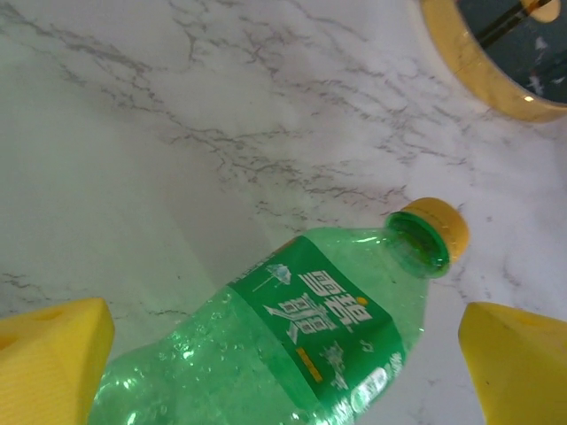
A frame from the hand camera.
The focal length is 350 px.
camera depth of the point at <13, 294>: 12.5 cm.
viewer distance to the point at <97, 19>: 15.3 cm.
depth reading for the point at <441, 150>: 20.0 cm.
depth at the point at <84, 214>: 13.7 cm.
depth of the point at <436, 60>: 21.2 cm.
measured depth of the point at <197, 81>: 16.2 cm.
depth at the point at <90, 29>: 15.1 cm.
